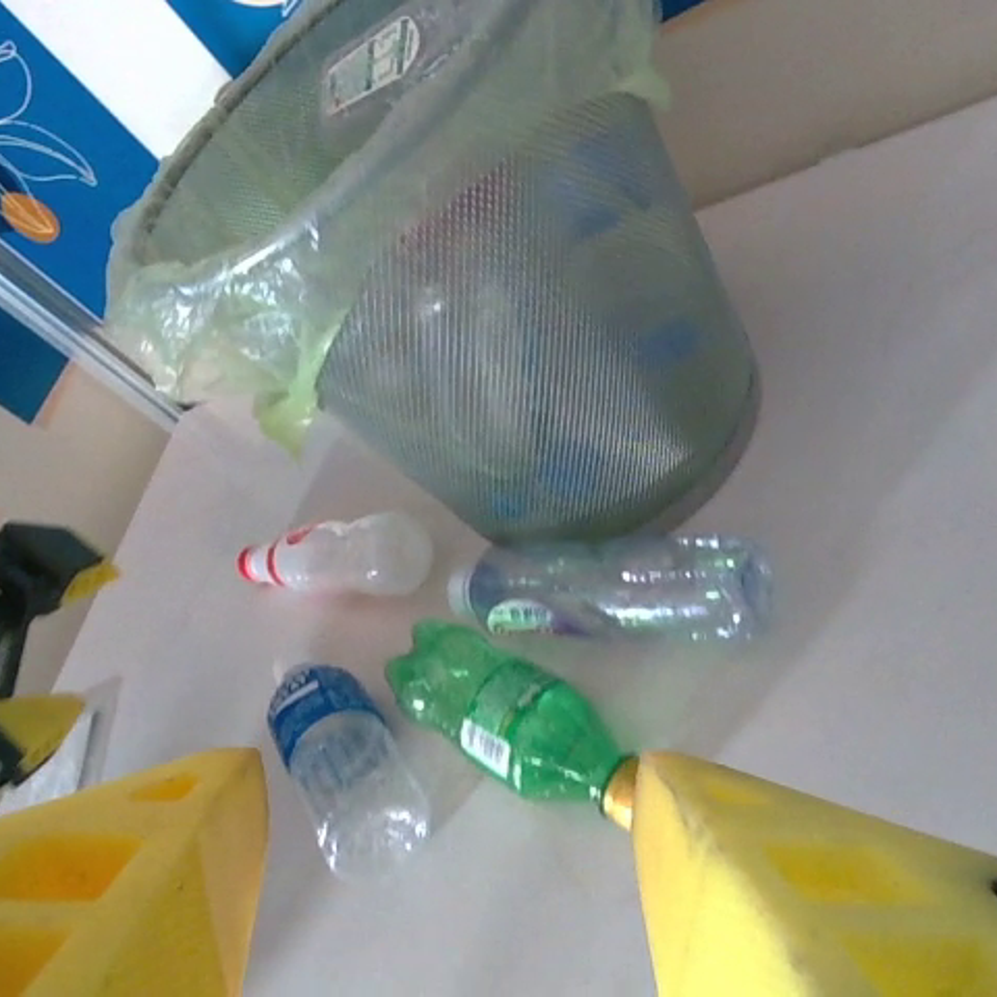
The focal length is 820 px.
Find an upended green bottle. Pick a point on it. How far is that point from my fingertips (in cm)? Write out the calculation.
Where the fingertips would meet: pixel (450, 790), depth ≈ 9.4 cm
Upended green bottle: pixel (528, 728), depth ≈ 39.2 cm
Ahead = object depth - fingertip depth = 39.2 - 9.4 = 29.8 cm
Right of the fingertips ≈ 4.2 cm
Down from the fingertips ≈ 7.7 cm
Total distance = sqrt(ahead^2 + right^2 + down^2) = sqrt(29.8^2 + 4.2^2 + 7.7^2) = 31.1 cm
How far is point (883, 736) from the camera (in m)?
0.347
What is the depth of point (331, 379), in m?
0.375
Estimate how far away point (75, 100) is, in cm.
69.4
